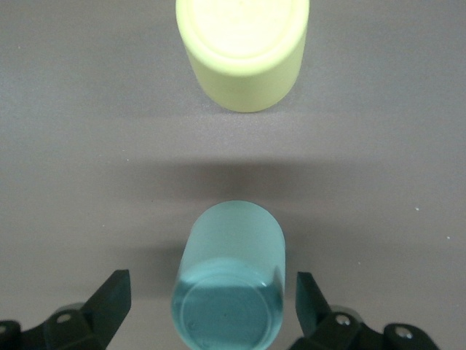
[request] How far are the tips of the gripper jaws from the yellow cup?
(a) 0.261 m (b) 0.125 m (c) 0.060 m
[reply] b
